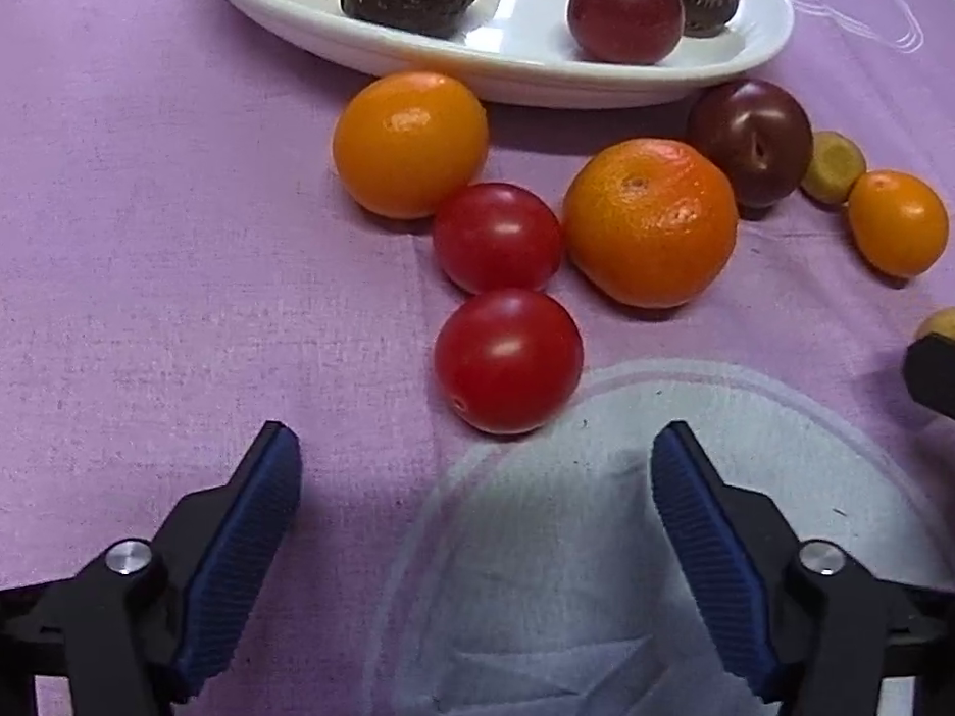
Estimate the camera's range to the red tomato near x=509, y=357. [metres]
about 0.120m

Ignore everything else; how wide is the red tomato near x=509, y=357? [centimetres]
about 3.0cm

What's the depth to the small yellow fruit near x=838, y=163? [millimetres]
about 188mm

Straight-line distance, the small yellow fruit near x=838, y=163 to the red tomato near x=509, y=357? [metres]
about 0.147m

